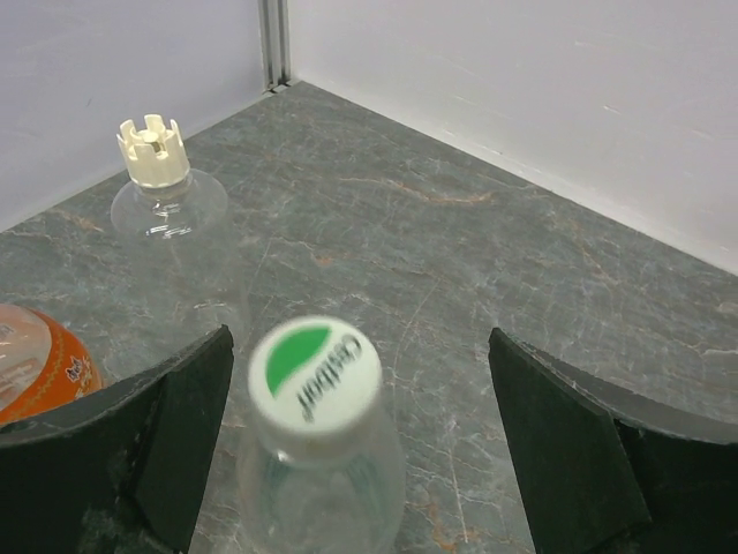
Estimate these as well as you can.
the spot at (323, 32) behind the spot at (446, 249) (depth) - 6.9 inches
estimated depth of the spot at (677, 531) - 2.5 inches
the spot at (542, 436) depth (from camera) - 4.2 inches
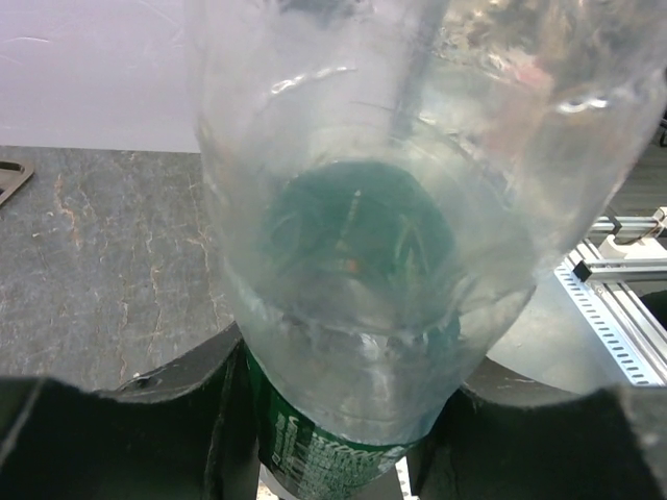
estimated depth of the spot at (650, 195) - 96.3 inches
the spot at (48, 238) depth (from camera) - 22.6 inches
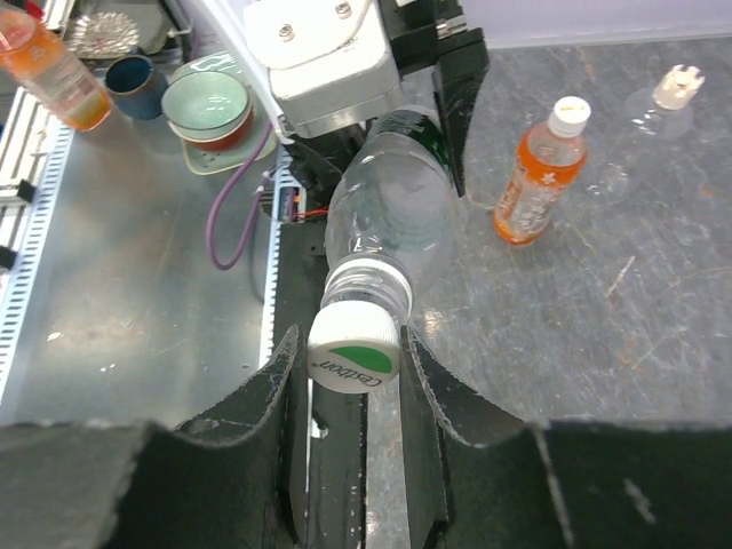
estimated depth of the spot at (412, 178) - 8.4 inches
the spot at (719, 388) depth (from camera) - 19.6 inches
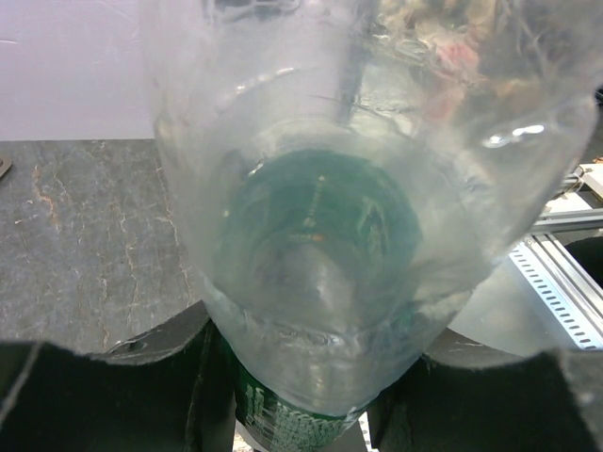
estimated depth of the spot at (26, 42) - 25.1 inches
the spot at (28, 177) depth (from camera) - 25.2 inches
